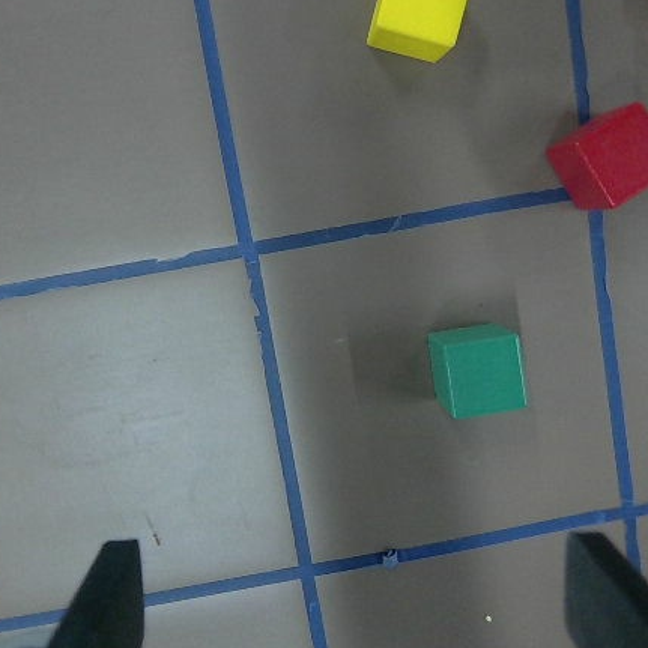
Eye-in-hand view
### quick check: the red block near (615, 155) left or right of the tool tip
right

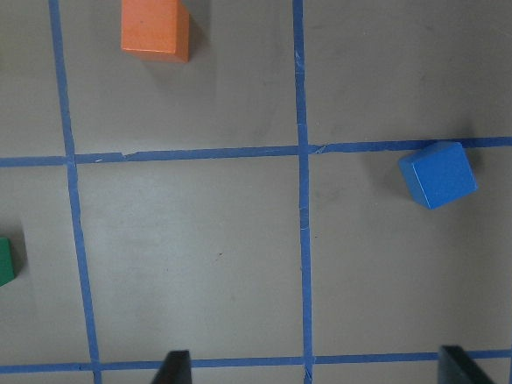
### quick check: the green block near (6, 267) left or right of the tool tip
left

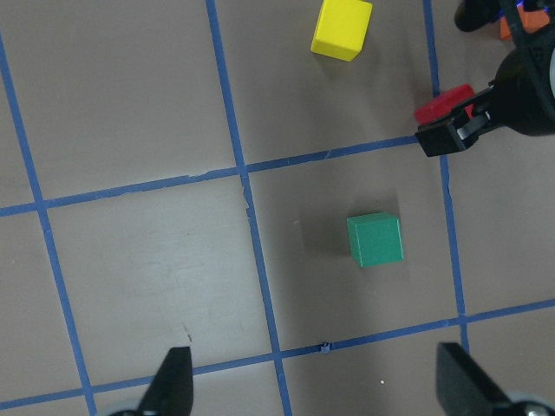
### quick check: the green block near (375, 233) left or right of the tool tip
right

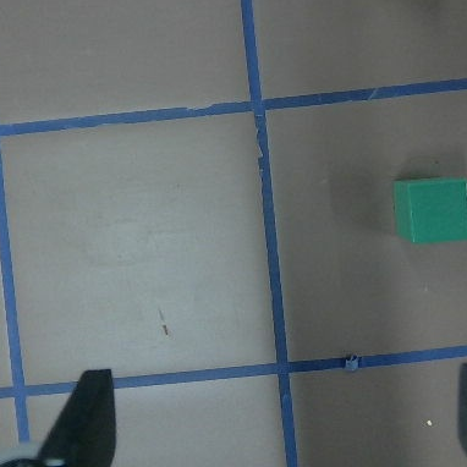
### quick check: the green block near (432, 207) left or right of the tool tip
right

